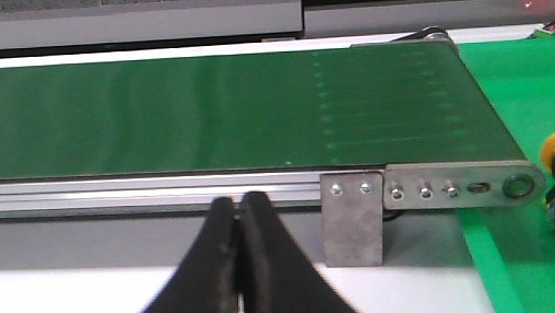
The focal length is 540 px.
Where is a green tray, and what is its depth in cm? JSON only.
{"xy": [533, 79], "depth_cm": 48.0}
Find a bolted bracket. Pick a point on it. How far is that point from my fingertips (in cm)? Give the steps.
Where the fingertips would meet: at (248, 235), depth ~ 11.7 cm
Bolted bracket: at (351, 194), depth ~ 29.8 cm
Forward = object depth - fingertip depth = 29.8 - 11.7 = 18.1 cm
Right of the fingertips ~ 6.1 cm
Down from the fingertips ~ 2.7 cm
Distance = sqrt(forward**2 + right**2 + down**2) = sqrt(18.1**2 + 6.1**2 + 2.7**2) = 19.3 cm
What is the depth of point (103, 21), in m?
0.621
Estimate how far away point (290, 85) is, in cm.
38.0
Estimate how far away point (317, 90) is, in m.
0.372
